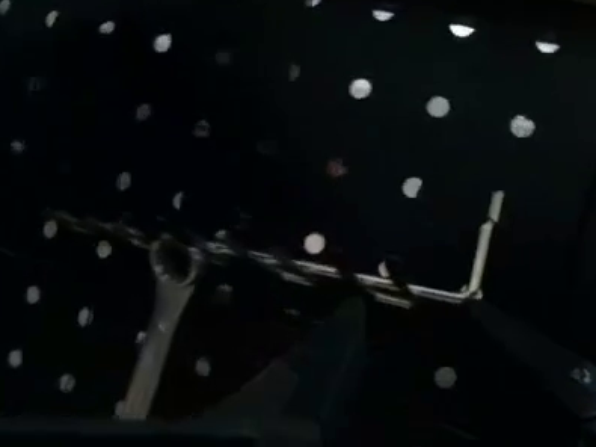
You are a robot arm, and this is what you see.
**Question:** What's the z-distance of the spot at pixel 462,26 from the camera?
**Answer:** Close to 7.2 inches.

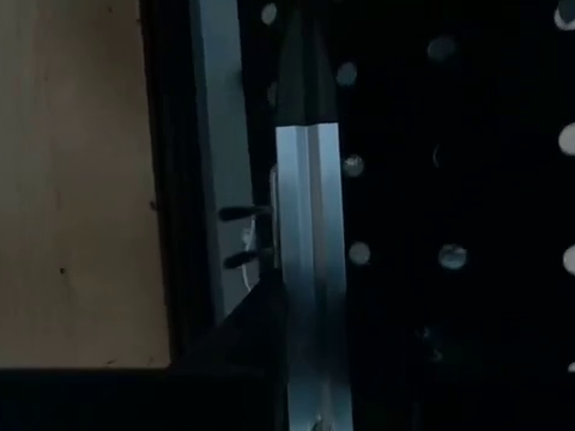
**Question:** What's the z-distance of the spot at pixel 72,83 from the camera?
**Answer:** Close to 6.0 inches.

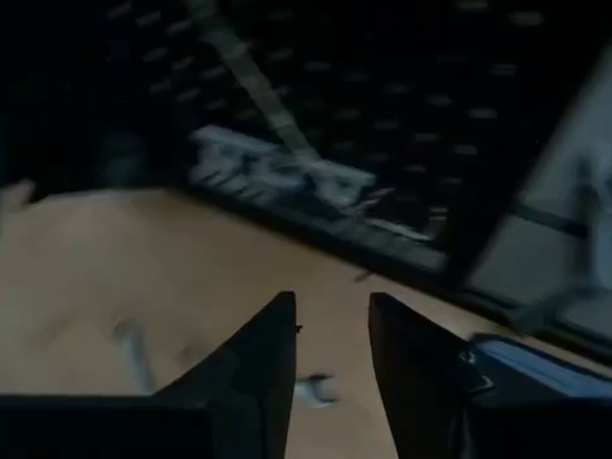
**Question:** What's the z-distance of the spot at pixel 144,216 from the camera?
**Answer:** Close to 18.0 inches.

